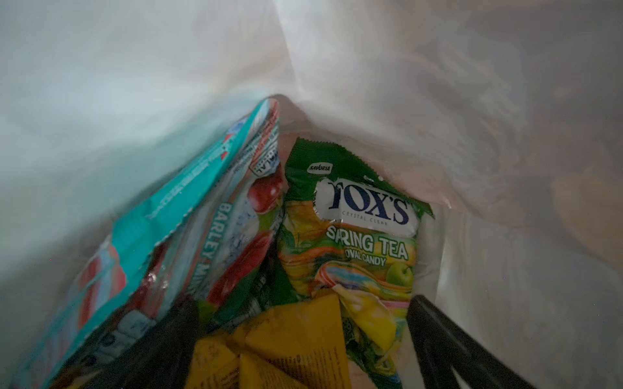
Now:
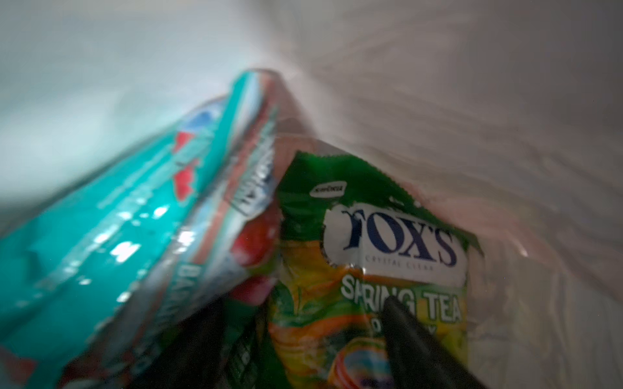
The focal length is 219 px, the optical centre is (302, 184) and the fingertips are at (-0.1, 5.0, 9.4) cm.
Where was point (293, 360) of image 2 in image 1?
[293, 270]
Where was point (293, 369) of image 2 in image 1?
[293, 275]
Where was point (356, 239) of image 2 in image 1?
[337, 202]
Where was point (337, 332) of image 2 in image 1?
[322, 255]
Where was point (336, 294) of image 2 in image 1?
[323, 236]
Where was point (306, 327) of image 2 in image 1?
[302, 253]
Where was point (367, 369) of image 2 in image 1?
[340, 277]
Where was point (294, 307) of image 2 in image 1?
[295, 243]
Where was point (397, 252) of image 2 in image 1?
[364, 211]
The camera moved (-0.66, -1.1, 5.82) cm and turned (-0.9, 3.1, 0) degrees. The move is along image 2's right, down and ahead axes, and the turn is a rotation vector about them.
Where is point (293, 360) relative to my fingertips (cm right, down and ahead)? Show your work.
In image 1: (293, 270)
Lens distortion: small
Corrected for the turn = (293, 270) rotated by (0.9, -3.1, 0) degrees = (281, 266)
Parallax in y = 266 - 360 = -94 px
Pixels from centre = 266 - 184 = 82 px
Depth = (focal length * move down - pixels from centre * move ahead) / parallax = (219 * (-1.1) - 82 * 5.82) / (-94) = (-240.9 - 477.24) / (-94) = -718.14 / (-94) = 7.6 cm
Right of the camera ≈ -0.3 cm
Down from the camera ≈ 5.8 cm
Offset = (right, down, depth) - fingertips = (-0.3, 5.8, 7.6) - (-0.1, 5.0, 9.4) = (-0.2, 0.8, -1.8) cm
Between the fingers? yes
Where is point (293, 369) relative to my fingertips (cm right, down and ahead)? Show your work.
In image 1: (293, 275)
Lens distortion: small
Corrected for the turn = (293, 275) rotated by (0.9, -3.1, 0) degrees = (281, 271)
Parallax in y = 271 - 369 = -98 px
Pixels from centre = 271 - 184 = 87 px
Depth = (focal length * move down - pixels from centre * move ahead) / parallax = (219 * (-1.1) - 87 * 5.82) / (-98) = (-240.9 - 506.34) / (-98) = -747.24 / (-98) = 7.6 cm
Right of the camera ≈ -0.3 cm
Down from the camera ≈ 6.0 cm
Offset = (right, down, depth) - fingertips = (-0.3, 6.0, 7.6) - (-0.1, 5.0, 9.4) = (-0.2, 1.0, -1.8) cm
Between the fingers? yes
